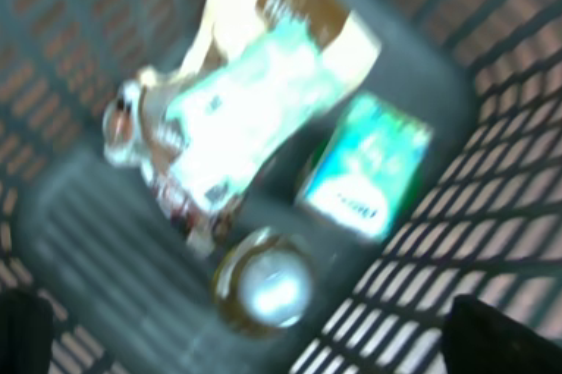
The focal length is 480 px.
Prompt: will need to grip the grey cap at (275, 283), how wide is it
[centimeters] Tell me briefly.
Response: The width of the grey cap at (275, 283) is 3.1 centimeters.

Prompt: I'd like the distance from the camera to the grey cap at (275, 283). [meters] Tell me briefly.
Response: The depth of the grey cap at (275, 283) is 0.199 meters.

